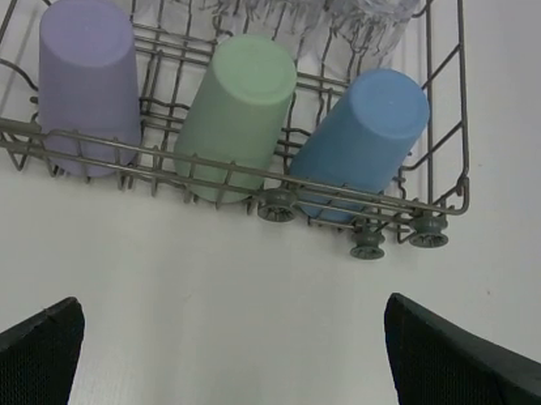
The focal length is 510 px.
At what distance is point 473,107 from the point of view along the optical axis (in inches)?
22.82

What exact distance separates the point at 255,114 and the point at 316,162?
3.24 inches

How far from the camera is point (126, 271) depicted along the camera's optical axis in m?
0.422

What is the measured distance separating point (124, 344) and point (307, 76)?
0.322 meters

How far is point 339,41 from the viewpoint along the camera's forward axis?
0.534m

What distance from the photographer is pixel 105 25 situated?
34.2 centimetres

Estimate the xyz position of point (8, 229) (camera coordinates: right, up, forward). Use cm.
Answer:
(-21.9, -2.2, 41.3)

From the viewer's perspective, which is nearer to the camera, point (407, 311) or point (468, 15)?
point (407, 311)

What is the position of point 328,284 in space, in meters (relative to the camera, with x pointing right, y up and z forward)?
(0.051, -0.073, 0.459)

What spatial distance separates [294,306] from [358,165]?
0.138 m

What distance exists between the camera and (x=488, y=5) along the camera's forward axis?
648 mm

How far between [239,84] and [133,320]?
20.6cm

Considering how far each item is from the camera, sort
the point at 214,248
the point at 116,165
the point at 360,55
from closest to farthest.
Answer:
the point at 116,165, the point at 214,248, the point at 360,55

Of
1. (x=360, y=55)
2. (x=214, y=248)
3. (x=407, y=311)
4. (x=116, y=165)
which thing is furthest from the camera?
(x=360, y=55)

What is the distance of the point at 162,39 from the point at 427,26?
304mm

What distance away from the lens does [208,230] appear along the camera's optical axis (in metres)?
0.453

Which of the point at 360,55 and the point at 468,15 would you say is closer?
the point at 360,55

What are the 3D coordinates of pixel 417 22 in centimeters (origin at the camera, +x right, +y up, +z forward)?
(16.7, 20.4, 61.3)

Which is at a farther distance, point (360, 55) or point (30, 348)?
point (360, 55)

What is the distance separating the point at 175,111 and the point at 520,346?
390mm

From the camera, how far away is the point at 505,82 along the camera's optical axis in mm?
605

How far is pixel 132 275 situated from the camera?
1.385ft

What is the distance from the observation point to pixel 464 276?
494mm
